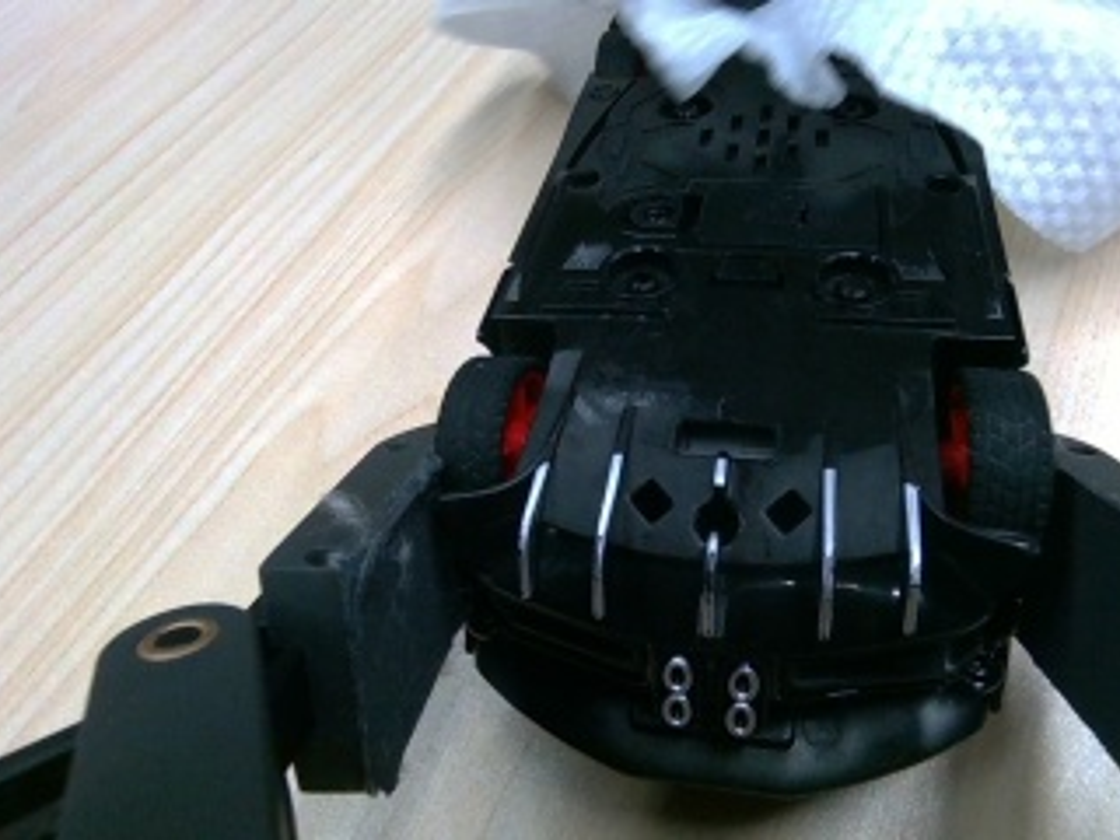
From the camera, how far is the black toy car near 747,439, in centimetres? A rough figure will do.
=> 7 cm
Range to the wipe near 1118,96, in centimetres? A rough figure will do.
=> 12 cm
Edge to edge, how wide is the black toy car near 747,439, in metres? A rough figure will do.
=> 0.06 m
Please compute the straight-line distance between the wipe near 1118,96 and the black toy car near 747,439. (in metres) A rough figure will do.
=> 0.09 m
